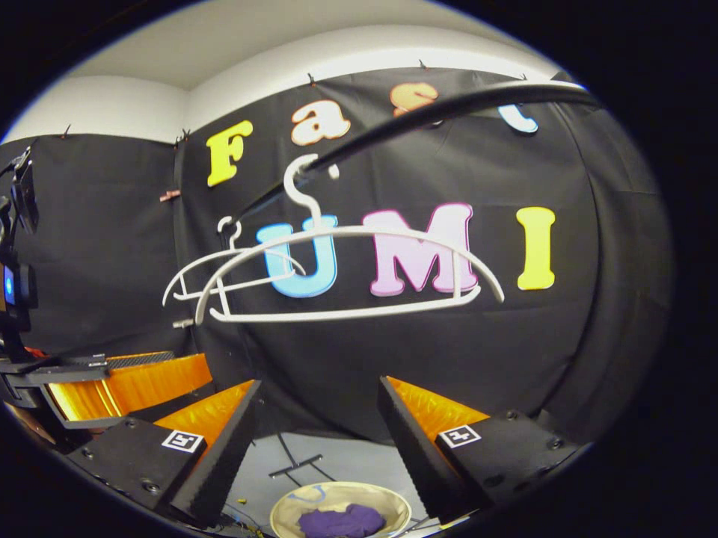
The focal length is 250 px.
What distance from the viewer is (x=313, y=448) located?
725 millimetres

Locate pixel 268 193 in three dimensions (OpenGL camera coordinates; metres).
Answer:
(-0.124, 0.123, -0.302)

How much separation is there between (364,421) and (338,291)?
1.979ft

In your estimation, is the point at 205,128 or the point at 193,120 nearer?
the point at 205,128

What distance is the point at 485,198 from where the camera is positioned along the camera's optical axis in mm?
634

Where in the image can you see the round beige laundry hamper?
[393,504]

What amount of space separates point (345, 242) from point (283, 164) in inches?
15.90

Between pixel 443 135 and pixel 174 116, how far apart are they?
177.8 cm

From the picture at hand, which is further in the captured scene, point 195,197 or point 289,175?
point 195,197

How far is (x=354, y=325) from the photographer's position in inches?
29.55

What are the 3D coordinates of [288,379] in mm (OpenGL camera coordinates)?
(-267, -508, -828)

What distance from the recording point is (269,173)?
77.1cm

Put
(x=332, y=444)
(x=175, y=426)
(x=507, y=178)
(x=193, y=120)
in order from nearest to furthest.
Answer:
1. (x=175, y=426)
2. (x=507, y=178)
3. (x=332, y=444)
4. (x=193, y=120)

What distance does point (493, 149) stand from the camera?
60.3 centimetres

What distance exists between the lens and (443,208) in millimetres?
664

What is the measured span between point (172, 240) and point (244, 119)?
0.729m

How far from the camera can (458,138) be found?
24.69 inches

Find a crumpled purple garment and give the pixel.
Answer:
[342,521]

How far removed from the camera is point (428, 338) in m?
0.697
